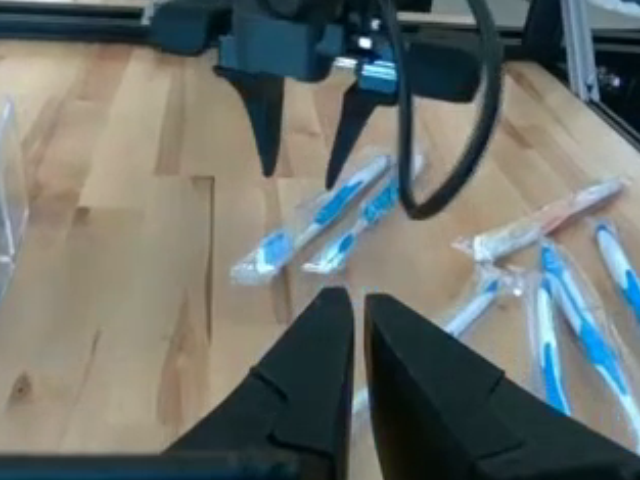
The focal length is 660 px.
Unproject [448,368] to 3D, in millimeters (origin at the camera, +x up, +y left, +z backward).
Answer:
(-15, -15, -78)

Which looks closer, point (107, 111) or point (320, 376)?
point (320, 376)

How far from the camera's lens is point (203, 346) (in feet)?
1.04

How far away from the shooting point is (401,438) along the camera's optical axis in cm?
8.5

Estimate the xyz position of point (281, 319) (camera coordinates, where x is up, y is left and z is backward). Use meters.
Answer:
(-0.040, 0.020, -0.341)

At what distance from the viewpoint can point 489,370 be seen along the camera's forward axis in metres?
0.08

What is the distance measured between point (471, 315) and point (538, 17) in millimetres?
486

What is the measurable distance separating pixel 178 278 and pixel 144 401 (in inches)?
3.24

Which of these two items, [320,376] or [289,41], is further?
[289,41]

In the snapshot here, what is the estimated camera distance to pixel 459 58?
13.27 inches

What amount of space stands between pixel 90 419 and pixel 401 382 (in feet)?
0.75

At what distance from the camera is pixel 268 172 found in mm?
406

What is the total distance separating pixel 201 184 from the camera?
16.92 inches

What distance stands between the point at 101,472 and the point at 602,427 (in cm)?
31.5

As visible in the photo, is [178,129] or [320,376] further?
[178,129]

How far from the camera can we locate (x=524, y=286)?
38.6cm

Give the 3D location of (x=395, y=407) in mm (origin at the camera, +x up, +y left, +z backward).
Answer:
(-21, -9, -86)

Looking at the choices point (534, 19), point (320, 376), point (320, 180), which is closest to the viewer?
point (320, 376)

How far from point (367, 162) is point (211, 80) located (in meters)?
0.18

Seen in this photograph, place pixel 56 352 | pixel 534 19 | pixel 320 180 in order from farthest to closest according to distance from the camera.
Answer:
pixel 534 19
pixel 320 180
pixel 56 352

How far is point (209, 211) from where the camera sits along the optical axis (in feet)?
1.34

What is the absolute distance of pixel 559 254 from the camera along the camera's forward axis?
0.41m

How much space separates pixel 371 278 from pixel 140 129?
217 mm
